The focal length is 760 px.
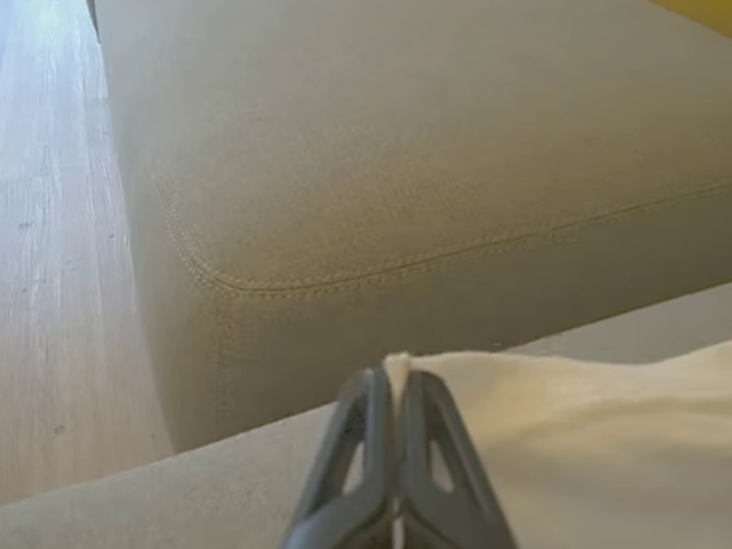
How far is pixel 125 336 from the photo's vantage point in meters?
0.949

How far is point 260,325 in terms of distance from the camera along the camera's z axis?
0.448 metres

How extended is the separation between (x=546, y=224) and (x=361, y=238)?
0.117 metres

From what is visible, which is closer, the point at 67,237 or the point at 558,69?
the point at 558,69

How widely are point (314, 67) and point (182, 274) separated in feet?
0.803

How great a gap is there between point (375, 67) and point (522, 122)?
15.3 centimetres

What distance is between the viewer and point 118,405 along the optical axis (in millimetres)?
855

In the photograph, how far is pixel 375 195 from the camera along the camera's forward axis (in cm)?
48.5

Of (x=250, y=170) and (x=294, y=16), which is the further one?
(x=294, y=16)

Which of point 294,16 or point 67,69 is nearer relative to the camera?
point 294,16

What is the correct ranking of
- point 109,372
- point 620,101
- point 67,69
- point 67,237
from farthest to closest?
point 67,69 → point 67,237 → point 109,372 → point 620,101

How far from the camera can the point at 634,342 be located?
33.6cm

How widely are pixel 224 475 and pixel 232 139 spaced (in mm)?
325

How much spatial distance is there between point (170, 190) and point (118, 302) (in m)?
0.508

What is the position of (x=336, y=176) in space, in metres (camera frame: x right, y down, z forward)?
(-0.019, -0.063, 0.500)

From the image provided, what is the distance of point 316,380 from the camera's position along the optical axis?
450 millimetres

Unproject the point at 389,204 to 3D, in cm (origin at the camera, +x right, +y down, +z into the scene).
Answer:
(1.5, -4.3, 47.9)

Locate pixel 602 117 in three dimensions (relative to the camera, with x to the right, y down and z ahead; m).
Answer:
(0.167, -0.111, 0.539)

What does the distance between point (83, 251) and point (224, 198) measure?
68.8 centimetres

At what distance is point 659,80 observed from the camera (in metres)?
0.592

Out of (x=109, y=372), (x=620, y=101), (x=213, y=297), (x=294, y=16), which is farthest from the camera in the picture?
(x=109, y=372)

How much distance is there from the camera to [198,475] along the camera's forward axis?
0.297 m

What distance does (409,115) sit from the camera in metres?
0.553
